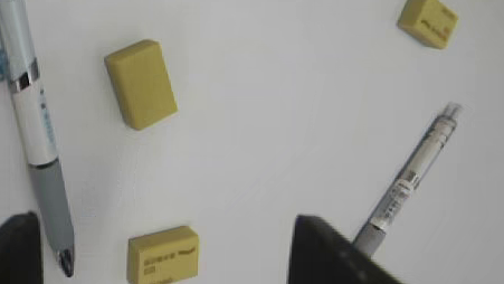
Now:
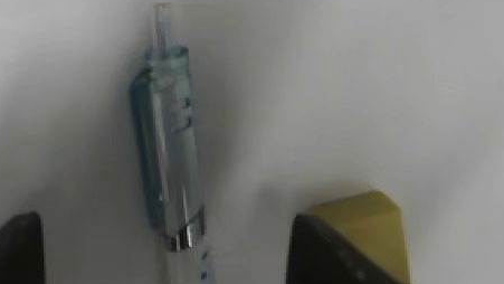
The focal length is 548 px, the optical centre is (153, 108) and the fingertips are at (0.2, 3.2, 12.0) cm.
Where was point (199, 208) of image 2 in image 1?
[33, 59]
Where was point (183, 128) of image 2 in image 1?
out of view
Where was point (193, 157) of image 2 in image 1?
[25, 21]
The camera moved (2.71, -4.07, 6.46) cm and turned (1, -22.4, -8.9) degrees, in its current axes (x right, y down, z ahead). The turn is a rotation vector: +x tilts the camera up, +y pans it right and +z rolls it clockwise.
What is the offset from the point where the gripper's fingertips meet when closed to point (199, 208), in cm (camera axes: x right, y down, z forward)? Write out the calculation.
In image 1: (33, 59)
Lens distortion: small
Without the rotation = (33, 59) rotated by (-1, 22.4, 8.9) degrees = (258, 68)
Parallax in y = 68 - 208 = -140 px
Pixels from centre = 68 - 108 = -40 px
Depth = (focal length * move down - pixels from centre * move ahead) / parallax = (548 * (-4.07) - (-40) * 6.46) / (-140) = (-2230.36 - (-258.4)) / (-140) = -1971.96 / (-140) = 14.1 cm
Right of the camera = (x - centre x) * depth / focal length = (199 - 153) * 14.1 / 548 = 1.2 cm
Down from the camera = (y - centre y) * depth / focal length = (208 - 108) * 14.1 / 548 = 2.6 cm
From the fingertips = (right, down, depth) - fingertips = (1.2, 2.6, 14.1) - (0.2, 3.2, 12.0) = (1.0, -0.6, 2.1) cm
Between the fingers? no
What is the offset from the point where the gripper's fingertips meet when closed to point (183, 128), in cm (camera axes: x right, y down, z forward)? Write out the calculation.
In image 1: out of view, so can't triangulate
Estimated depth ~ 13.1 cm
Right of the camera = (x - centre x) * depth / focal length = (183 - 153) * 13.1 / 548 = 0.7 cm
Down from the camera = (y - centre y) * depth / focal length = (128 - 108) * 13.1 / 548 = 0.5 cm
From the fingertips = (right, down, depth) - fingertips = (0.7, 0.5, 13.1) - (0.2, 3.2, 12.0) = (0.5, -2.7, 1.1) cm
Between the fingers? no
